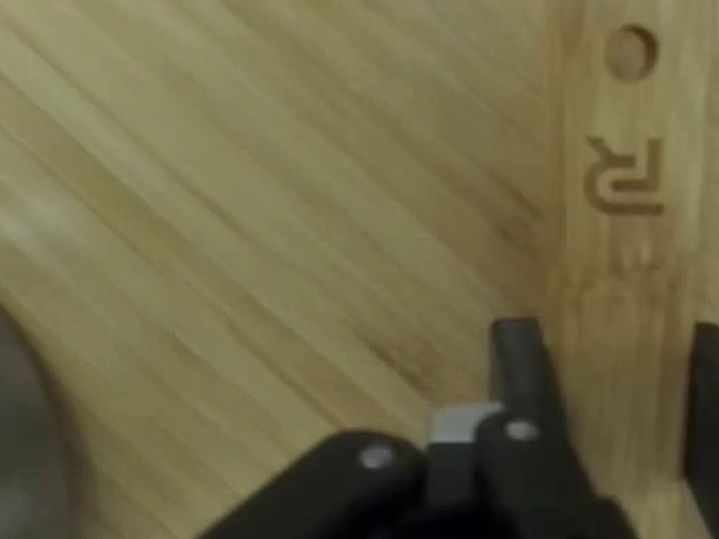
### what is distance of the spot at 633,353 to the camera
0.149 m

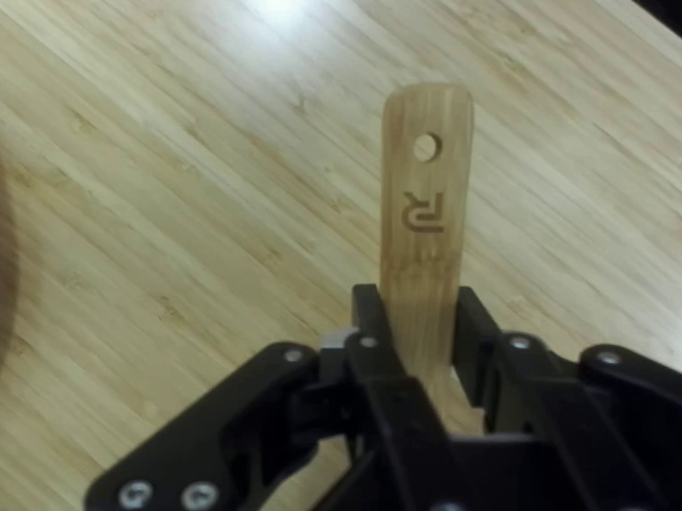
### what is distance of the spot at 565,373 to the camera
0.115 m

